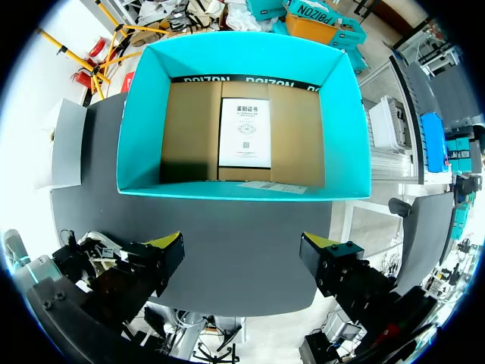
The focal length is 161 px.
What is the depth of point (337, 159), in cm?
29.4
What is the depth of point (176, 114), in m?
0.343
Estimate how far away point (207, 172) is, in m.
0.348
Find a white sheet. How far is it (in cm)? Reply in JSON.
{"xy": [244, 132], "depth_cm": 34.8}
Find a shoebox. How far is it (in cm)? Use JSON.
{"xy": [144, 129], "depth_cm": 25.6}
